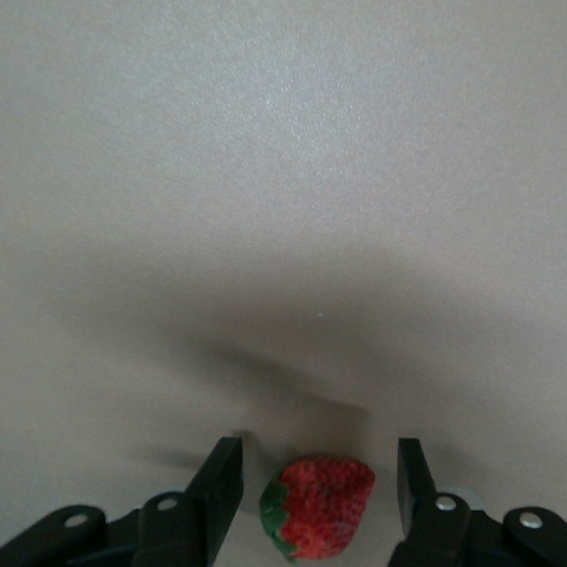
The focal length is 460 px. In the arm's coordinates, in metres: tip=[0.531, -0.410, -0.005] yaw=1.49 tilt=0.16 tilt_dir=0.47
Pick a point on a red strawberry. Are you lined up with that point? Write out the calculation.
Red strawberry: at (313, 502)
Where the gripper would land: (318, 461)
Offset right in the picture ~ -0.002 m
Offset up in the picture ~ -0.004 m
Picture right, in the arm's axes = (cos(yaw), sin(yaw)) = (cos(1.49), sin(1.49)) = (0.081, 0.997)
Picture up, in the arm's axes = (-sin(yaw), cos(yaw)) = (-0.997, 0.081)
Move = offset right * picture right + offset up * picture up = -0.002 * (0.081, 0.997) + (-0.004) * (-0.997, 0.081) = (0.004, -0.002) m
Goal = tip + move = (0.531, -0.410) + (0.004, -0.002) = (0.535, -0.412) m
Length of the move = sqrt(0.004**2 + (-0.002)**2) = 0.004 m
Lined up (within 0.02 m)? 0.004 < 0.02, so yes
